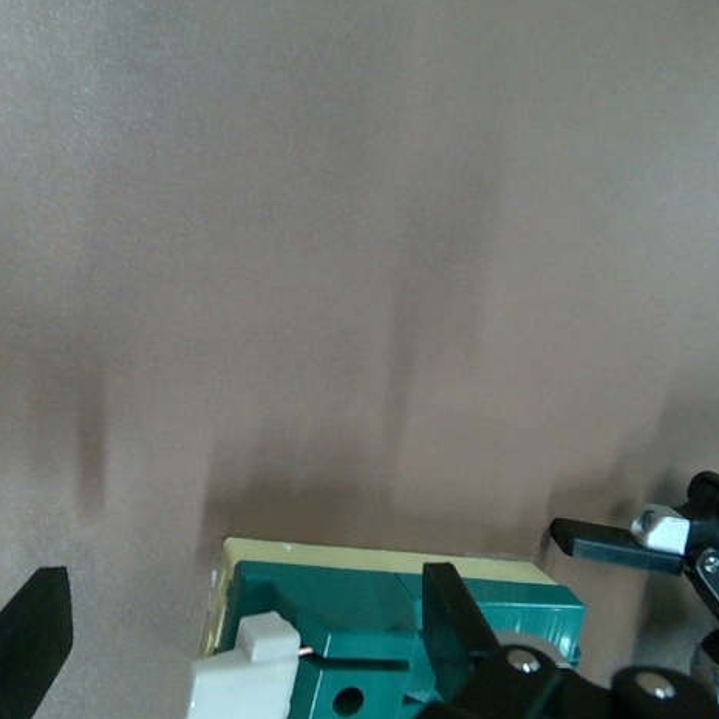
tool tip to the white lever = 1.0 inches
